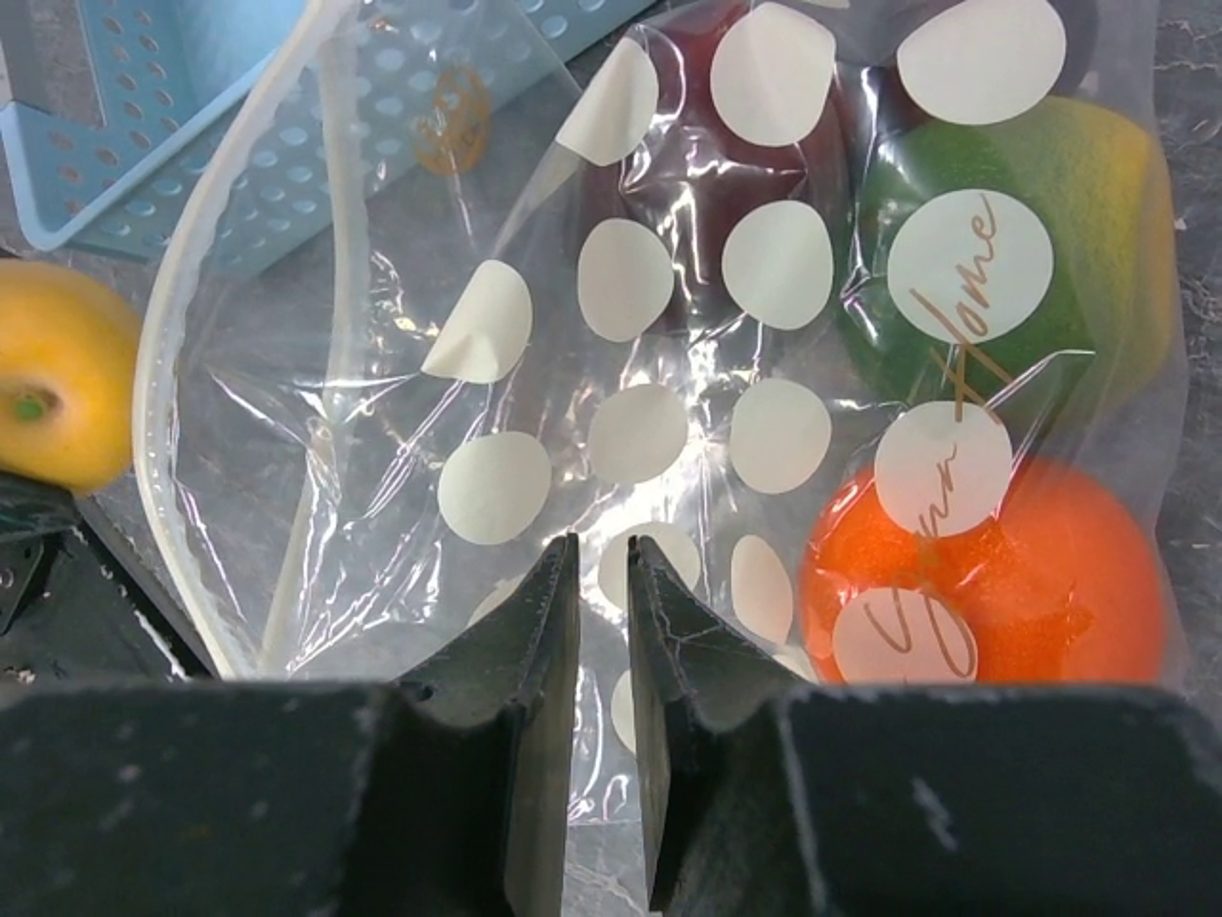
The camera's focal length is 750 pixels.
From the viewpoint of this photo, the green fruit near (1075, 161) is 135 millimeters away.
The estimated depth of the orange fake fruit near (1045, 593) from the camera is 143 millimeters.
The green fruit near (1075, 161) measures 62 millimeters across.
